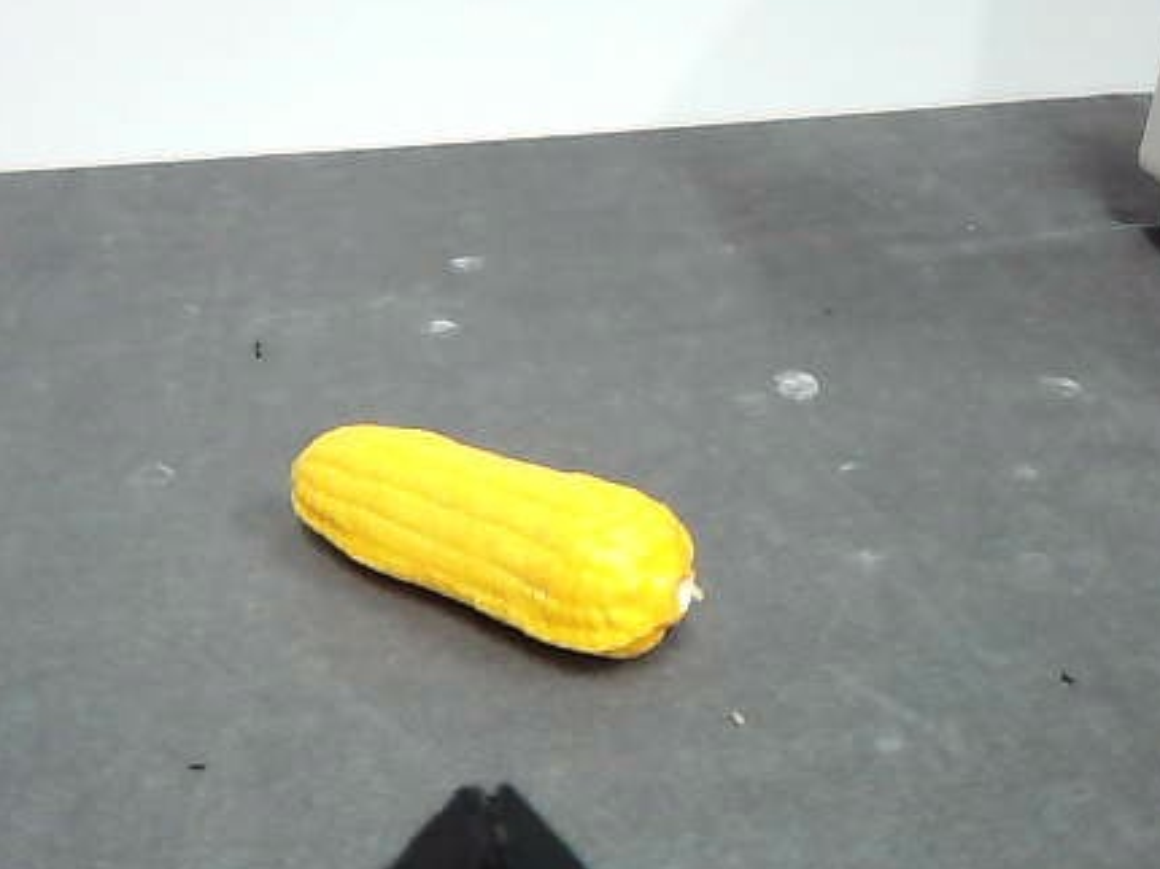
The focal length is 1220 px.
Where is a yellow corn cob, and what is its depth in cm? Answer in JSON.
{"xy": [567, 557], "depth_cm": 30.1}
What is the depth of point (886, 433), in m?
0.417
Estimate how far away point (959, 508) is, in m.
0.377
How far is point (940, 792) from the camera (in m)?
0.281
